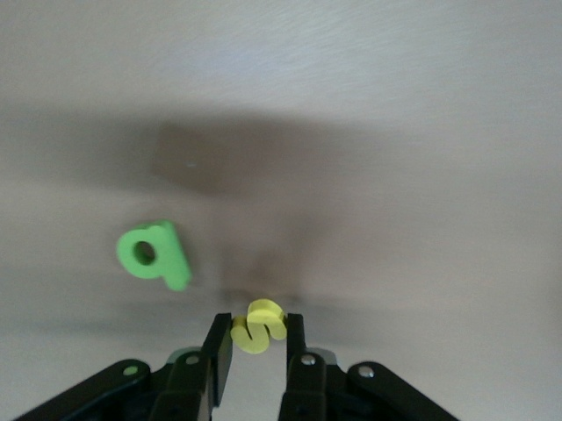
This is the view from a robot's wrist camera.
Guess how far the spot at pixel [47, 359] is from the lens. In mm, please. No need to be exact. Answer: About 171 mm.
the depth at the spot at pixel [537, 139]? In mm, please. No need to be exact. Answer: About 144 mm.
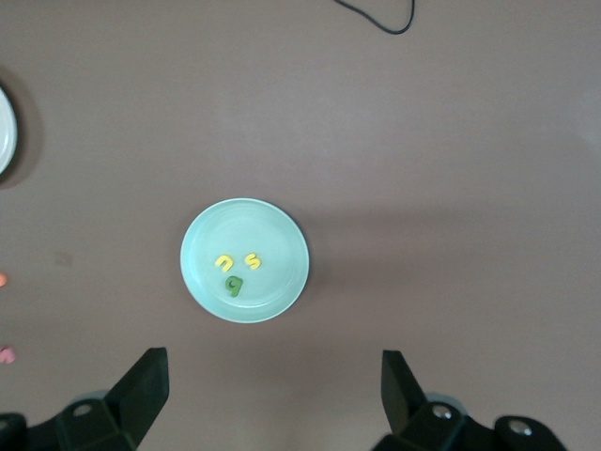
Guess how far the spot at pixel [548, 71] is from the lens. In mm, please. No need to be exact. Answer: About 520 mm.
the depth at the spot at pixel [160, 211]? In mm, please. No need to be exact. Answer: About 580 mm.
